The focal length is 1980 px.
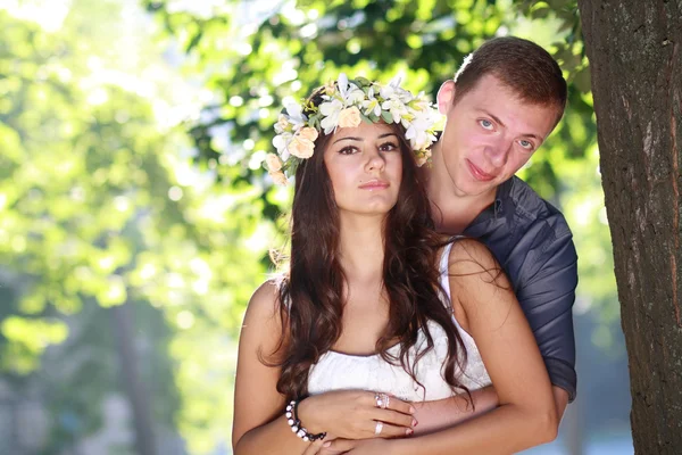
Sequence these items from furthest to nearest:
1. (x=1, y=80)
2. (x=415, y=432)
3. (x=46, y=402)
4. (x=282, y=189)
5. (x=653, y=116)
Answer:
(x=46, y=402), (x=1, y=80), (x=282, y=189), (x=415, y=432), (x=653, y=116)

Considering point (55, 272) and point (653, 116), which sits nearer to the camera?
point (653, 116)

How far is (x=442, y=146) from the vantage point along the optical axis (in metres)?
7.39

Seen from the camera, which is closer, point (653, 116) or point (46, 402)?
point (653, 116)

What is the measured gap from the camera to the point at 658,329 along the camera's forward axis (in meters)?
4.88

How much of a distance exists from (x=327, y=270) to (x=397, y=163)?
0.50m

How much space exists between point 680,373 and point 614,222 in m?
0.53

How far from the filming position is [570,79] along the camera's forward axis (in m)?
9.34

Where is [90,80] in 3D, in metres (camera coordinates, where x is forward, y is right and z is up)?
(21.33, -2.70, 1.59)

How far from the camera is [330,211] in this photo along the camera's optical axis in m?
7.24

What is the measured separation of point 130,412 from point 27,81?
2204 cm

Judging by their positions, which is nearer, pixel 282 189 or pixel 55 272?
pixel 282 189

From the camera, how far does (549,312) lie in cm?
682

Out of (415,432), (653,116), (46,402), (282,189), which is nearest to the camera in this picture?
(653,116)

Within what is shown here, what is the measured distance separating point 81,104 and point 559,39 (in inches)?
451

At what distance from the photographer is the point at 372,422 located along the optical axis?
6.71m

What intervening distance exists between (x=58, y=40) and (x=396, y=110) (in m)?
14.9

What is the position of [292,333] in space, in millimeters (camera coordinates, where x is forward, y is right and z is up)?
(7098, -173, -381)

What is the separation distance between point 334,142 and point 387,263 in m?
0.48

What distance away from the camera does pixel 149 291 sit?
23.8m

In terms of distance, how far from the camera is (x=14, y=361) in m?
24.8

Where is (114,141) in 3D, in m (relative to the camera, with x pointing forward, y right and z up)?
(20.86, -2.39, 0.90)

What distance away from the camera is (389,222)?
7.21 meters
